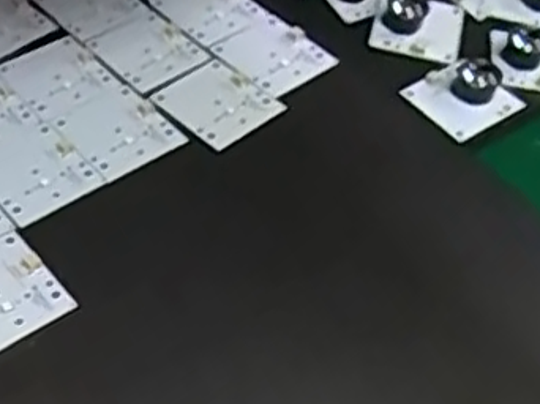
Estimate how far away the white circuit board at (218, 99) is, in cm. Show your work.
Edge pixels: (149, 98), (286, 108)
Physical size ≈ 6.4 cm
Size in pixels = √((286 - 149)² + (108 - 98)²) = 137 px
Focal length ≈ 890 px
Depth = focal length · physical size / size in pixels = 890 · 6.4 / 137 = 41.6 cm
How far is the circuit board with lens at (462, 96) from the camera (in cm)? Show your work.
Edge pixels: (399, 92), (525, 106)
Physical size ≈ 6.6 cm
Size in pixels = √((525 - 399)² + (106 - 92)²) = 127 px
Depth = focal length · physical size / size in pixels = 890 · 6.6 / 127 = 46.3 cm
